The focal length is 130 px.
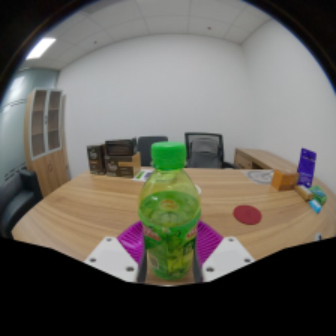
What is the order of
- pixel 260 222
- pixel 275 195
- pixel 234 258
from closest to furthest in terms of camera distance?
pixel 234 258, pixel 260 222, pixel 275 195

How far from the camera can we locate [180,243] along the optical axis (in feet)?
0.317

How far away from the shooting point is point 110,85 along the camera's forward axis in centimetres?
150.3

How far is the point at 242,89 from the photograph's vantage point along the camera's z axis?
53.03 inches

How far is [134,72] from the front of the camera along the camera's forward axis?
1.421 metres

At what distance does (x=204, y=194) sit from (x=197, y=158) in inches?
32.12

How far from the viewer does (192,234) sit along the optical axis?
0.101 meters

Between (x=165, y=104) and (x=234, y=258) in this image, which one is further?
(x=165, y=104)

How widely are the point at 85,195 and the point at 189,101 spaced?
1551mm

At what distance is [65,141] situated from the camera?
5.990 ft

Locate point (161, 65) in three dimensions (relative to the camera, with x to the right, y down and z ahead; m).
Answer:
(-0.102, -1.376, 1.361)

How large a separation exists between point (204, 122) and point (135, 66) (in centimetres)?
126.2

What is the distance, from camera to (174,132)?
1.642 m

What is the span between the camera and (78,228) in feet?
0.779

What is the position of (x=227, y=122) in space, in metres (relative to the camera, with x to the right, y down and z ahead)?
(0.766, -0.591, 1.528)

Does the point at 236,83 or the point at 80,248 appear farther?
the point at 236,83

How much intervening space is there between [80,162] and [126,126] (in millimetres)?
1123

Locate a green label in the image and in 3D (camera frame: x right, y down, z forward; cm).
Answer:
(168, 245), at (0.0, 6.5, 9.5)
